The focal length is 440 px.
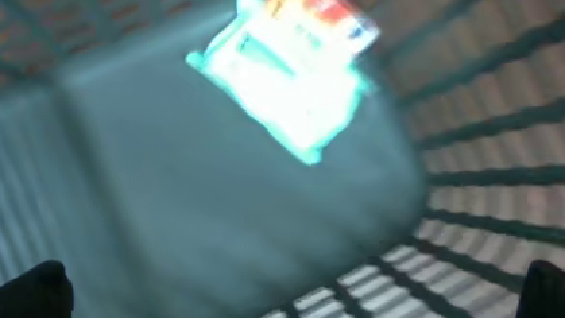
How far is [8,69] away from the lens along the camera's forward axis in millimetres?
292

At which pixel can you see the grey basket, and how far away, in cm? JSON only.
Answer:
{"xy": [511, 161], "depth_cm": 25.7}

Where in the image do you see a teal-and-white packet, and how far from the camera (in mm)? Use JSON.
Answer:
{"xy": [285, 64], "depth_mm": 331}

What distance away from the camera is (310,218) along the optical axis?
13.68 inches

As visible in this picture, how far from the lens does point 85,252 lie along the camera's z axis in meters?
0.324

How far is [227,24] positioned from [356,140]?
13.8 centimetres

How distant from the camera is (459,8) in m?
0.242

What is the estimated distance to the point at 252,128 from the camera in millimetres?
344

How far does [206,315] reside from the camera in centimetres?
33.3

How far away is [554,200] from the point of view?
0.794 ft

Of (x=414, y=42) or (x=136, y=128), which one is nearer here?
(x=414, y=42)

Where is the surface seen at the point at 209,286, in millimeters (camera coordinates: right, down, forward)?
(-55, 96, 334)

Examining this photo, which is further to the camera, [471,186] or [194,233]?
[194,233]

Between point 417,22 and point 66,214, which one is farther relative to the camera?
point 66,214

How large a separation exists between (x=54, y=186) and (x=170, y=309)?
126 mm

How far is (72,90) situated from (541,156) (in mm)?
320

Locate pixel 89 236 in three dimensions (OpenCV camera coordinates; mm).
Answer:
(-144, 58, 325)

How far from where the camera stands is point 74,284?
12.67 inches

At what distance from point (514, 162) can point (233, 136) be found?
0.193m
